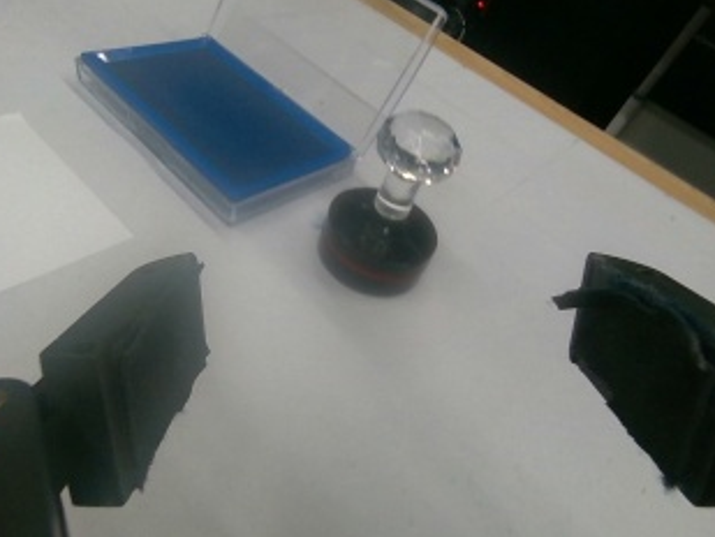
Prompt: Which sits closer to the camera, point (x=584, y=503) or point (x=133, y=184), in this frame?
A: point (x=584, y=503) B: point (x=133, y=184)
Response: A

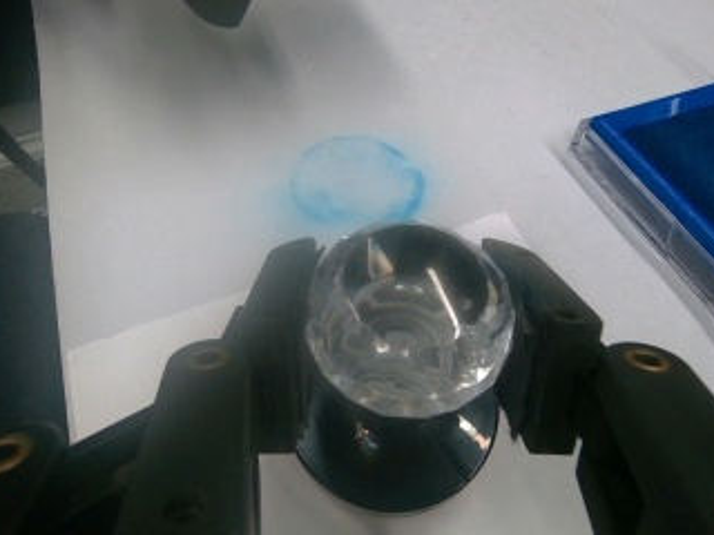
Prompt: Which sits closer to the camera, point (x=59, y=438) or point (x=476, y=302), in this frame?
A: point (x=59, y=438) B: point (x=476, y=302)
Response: A

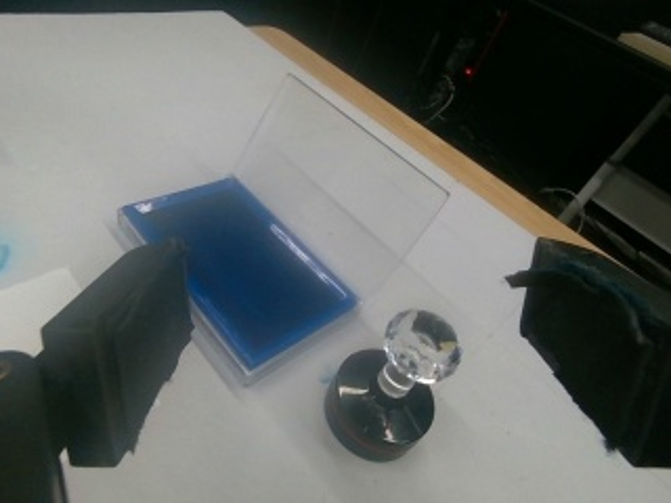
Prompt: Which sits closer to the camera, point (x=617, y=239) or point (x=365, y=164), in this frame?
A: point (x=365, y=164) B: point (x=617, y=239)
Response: A

